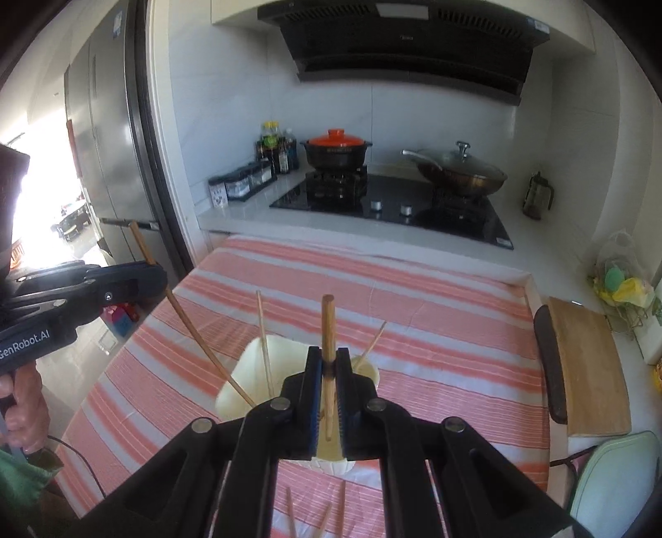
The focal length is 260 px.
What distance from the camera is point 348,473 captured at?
279 mm

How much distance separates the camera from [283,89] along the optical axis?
0.90 meters

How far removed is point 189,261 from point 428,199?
2.899ft

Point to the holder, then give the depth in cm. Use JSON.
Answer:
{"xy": [248, 385], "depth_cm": 28.1}

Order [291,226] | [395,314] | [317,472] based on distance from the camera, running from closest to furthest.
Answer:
[317,472], [395,314], [291,226]

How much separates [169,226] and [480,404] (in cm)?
100.3

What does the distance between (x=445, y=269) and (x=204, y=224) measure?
0.77 m

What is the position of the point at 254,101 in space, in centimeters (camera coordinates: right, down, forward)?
(-31.5, -80.4, 85.7)

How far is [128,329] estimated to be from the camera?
1405 mm

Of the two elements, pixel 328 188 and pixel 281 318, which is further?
pixel 328 188

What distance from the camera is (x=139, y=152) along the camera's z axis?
0.59m

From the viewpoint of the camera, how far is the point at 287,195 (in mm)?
841

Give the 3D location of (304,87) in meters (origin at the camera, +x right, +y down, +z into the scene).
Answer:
(-0.098, -0.883, 0.874)

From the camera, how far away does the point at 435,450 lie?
0.06m

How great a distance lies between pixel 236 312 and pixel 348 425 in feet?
1.58

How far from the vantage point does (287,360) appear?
12.14 inches

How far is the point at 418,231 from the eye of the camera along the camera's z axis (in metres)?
0.64

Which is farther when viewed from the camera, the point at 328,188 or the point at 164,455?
the point at 328,188
